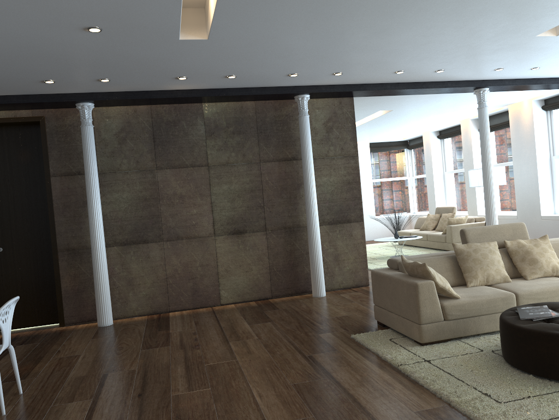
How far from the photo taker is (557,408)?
2916 millimetres

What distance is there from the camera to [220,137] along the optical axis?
6.94 meters

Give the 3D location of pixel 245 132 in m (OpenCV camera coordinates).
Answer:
(-0.49, -1.12, 7.02)

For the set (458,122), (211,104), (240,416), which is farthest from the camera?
(458,122)

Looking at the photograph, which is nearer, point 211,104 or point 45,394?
point 45,394

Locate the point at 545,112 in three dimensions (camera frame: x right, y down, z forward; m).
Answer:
(5.37, -1.96, 9.78)

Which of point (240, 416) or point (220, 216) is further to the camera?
point (220, 216)

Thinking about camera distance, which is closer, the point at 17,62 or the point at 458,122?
the point at 17,62

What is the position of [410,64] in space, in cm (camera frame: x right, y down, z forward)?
(166, -184, 614)

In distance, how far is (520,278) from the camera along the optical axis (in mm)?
5080

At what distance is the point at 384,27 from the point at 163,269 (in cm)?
423

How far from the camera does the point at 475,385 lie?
3.35 meters

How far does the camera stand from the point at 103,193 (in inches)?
259

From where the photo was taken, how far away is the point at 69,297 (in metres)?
6.47

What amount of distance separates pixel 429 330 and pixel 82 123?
16.0 feet

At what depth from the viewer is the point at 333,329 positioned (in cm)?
517

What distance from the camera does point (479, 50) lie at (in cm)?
577

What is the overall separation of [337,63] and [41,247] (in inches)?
182

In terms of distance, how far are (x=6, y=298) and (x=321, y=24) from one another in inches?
213

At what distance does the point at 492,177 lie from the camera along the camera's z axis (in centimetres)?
759

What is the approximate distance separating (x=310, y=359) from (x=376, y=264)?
5449 mm

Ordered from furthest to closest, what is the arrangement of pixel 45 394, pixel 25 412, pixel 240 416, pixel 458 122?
pixel 458 122, pixel 45 394, pixel 25 412, pixel 240 416

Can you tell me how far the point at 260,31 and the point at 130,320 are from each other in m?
4.12
